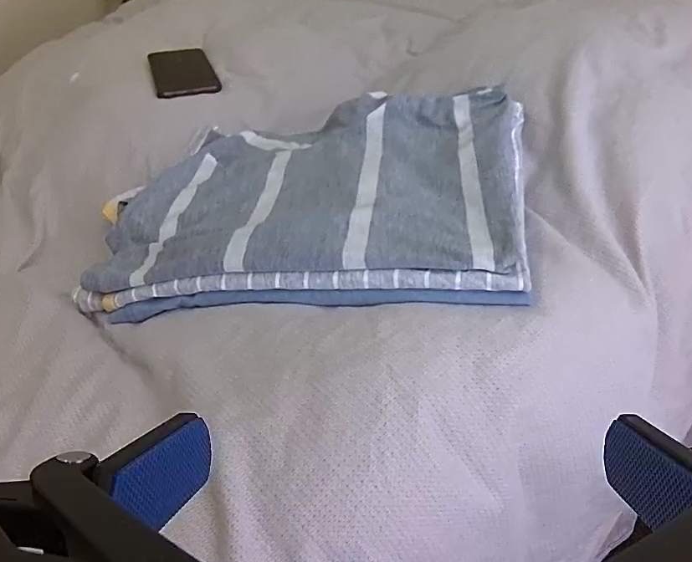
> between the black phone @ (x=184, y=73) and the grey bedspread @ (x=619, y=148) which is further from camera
the black phone
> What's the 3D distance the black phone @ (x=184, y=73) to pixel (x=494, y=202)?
479 millimetres
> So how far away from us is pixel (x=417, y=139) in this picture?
507 millimetres
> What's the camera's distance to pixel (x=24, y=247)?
577 millimetres
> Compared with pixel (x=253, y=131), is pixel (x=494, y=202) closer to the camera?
yes
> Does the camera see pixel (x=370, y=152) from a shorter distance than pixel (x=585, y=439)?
no
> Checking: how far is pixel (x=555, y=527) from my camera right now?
353 millimetres
